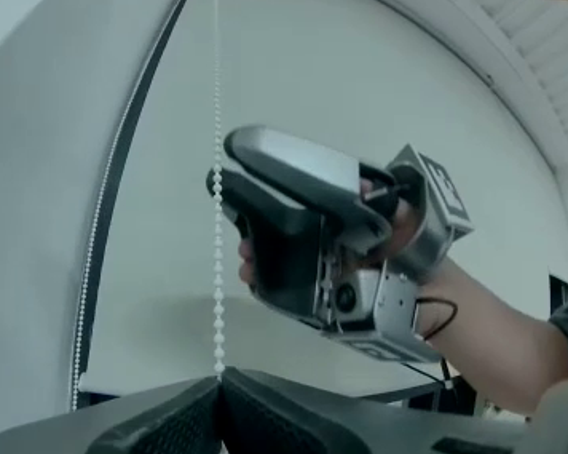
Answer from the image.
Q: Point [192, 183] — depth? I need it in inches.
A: approximately 11.4 inches
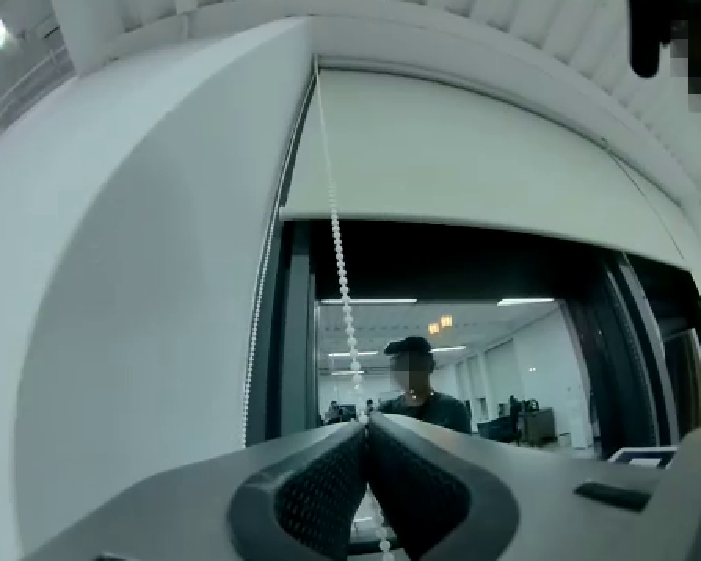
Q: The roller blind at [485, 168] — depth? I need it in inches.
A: approximately 17.5 inches
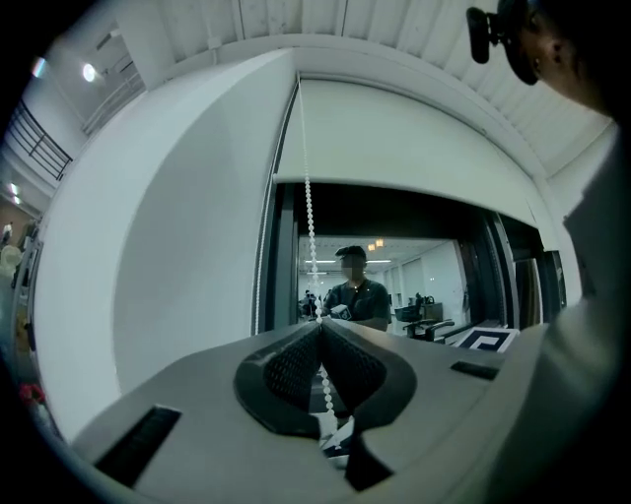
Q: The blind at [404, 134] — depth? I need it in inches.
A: approximately 15.8 inches
